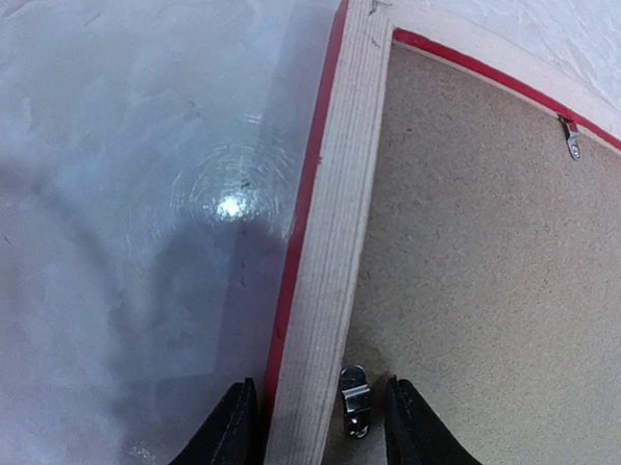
so is the small metal clip at <354, 391> left of the tool tip or what
Answer yes or no. Answer: No
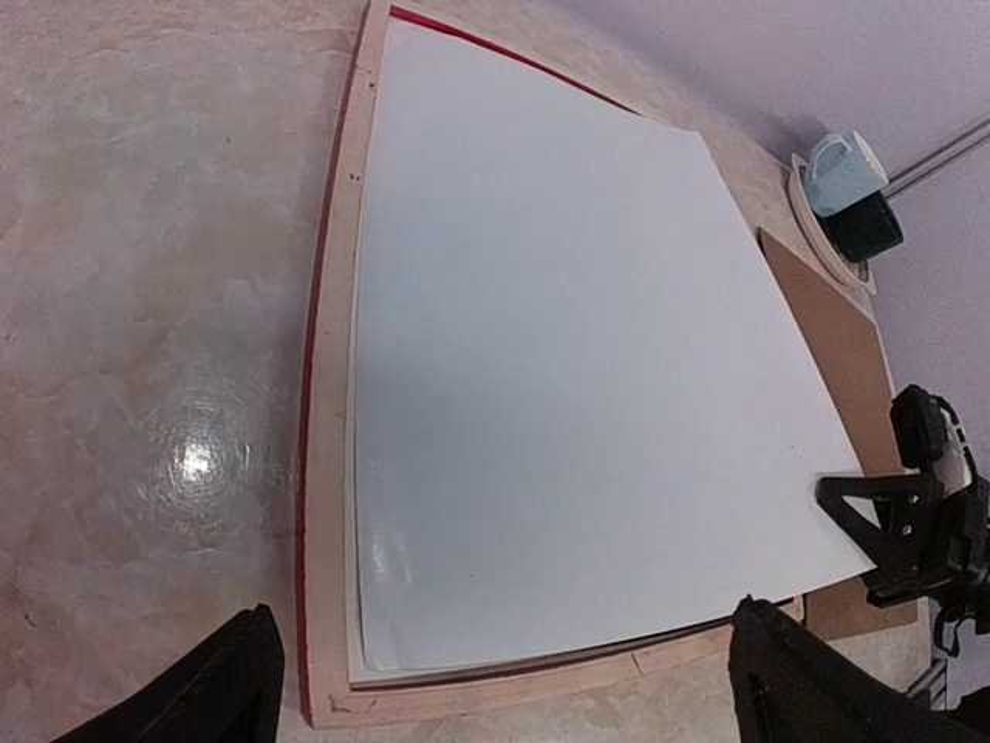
so is the white sheet at <599, 429> left of the tool tip or what
Answer yes or no. Answer: No
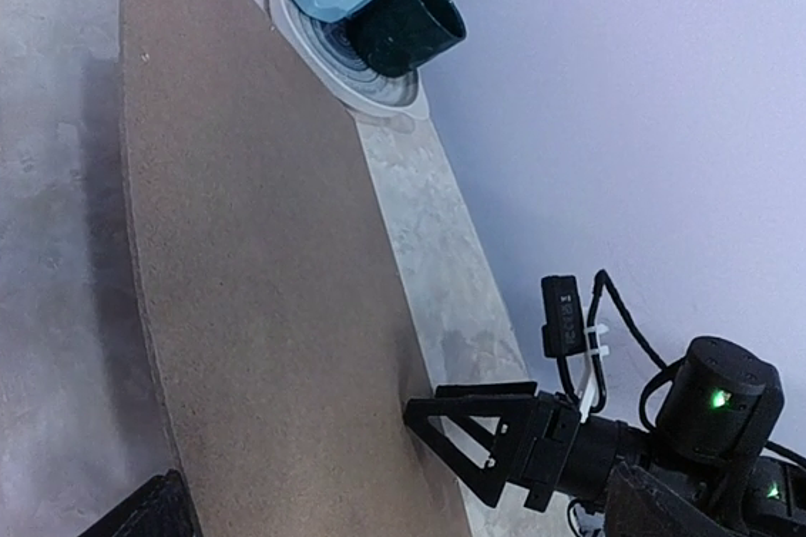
so is the brown board at <289, 363> left of the tool tip or what
Answer yes or no. Answer: Yes
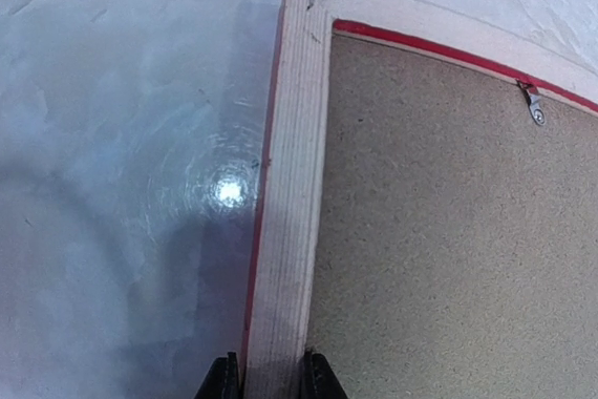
so is the small metal clip at <529, 89> left of the tool tip or what
Answer yes or no. Answer: No
